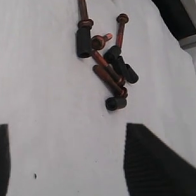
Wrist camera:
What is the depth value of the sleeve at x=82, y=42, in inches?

14.4

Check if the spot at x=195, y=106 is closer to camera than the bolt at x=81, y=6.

no

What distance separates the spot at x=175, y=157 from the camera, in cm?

9.6

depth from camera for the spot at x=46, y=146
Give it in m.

0.280

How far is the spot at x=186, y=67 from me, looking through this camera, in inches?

35.7

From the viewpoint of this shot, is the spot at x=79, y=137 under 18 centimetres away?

no

